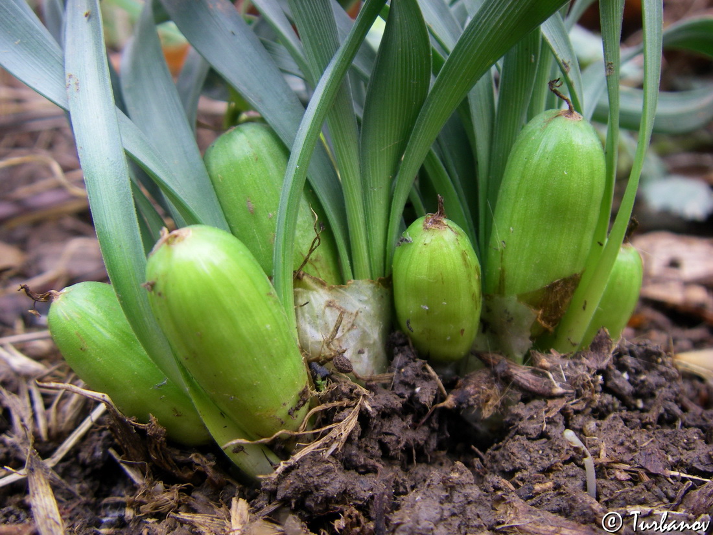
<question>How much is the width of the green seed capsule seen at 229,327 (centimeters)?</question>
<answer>Roughly 1.5 centimeters</answer>
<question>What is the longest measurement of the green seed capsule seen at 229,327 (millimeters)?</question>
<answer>Roughly 30 millimeters</answer>
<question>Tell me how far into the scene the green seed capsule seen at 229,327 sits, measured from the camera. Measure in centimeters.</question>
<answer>Roughly 9.5 centimeters</answer>
